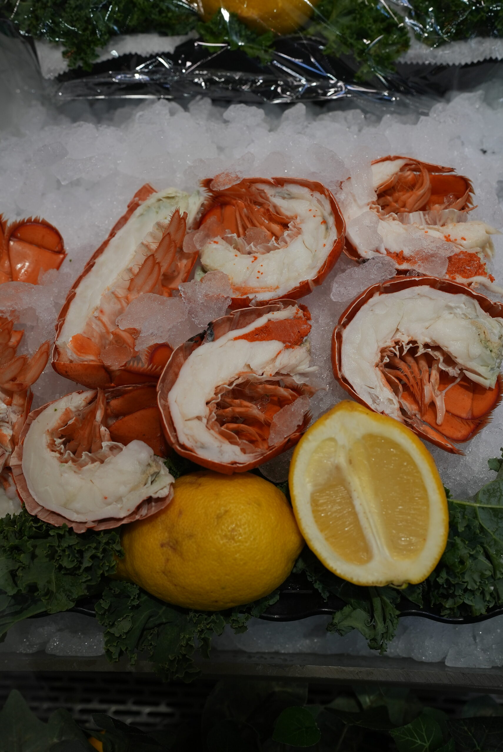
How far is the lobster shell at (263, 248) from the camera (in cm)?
45.5
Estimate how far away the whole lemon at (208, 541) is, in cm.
35.0
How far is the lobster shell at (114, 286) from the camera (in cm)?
44.1
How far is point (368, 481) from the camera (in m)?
0.33
